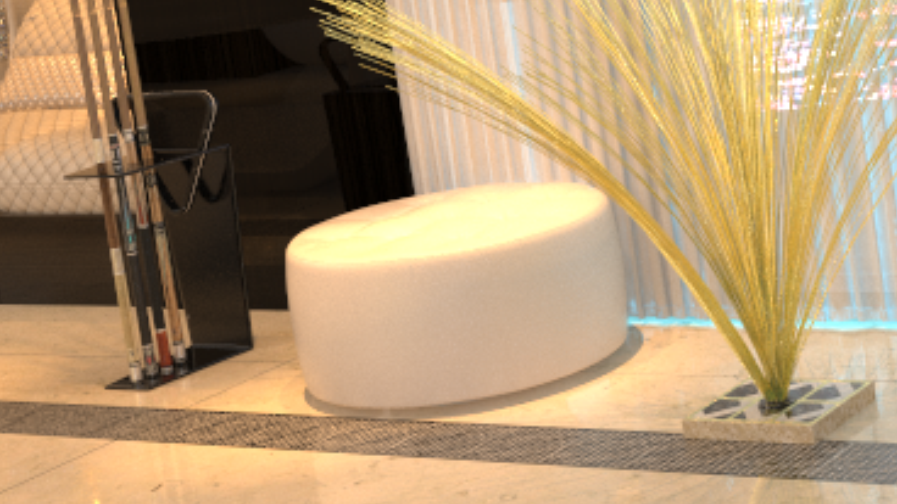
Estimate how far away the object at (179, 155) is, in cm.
516.3
